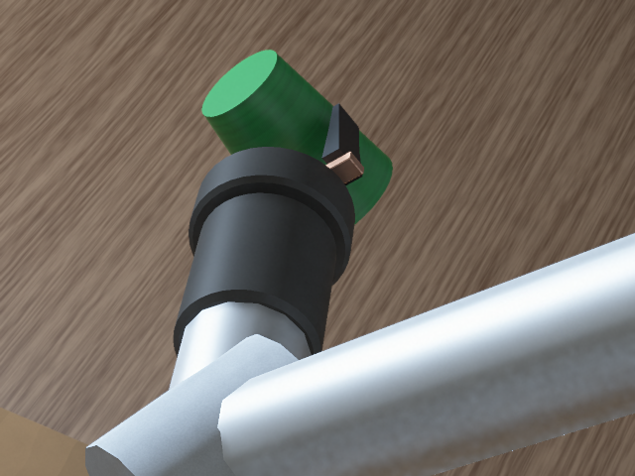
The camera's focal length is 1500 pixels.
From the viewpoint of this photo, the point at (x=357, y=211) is 0.787 m away.
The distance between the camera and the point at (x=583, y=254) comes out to 0.516 m.
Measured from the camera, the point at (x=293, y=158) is 0.721 m away.
